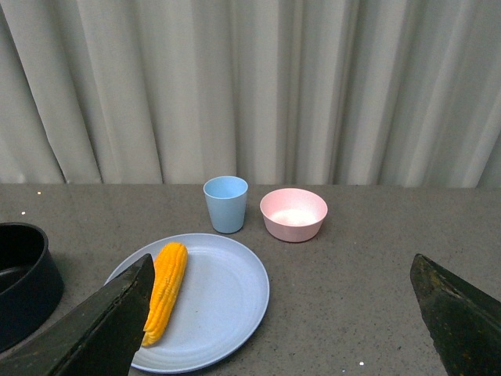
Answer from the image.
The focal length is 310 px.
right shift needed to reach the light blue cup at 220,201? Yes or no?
No
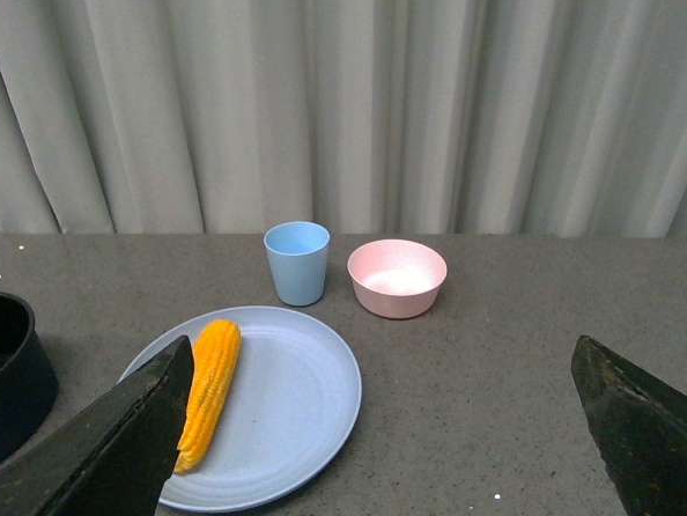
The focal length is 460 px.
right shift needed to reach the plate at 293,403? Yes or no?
No
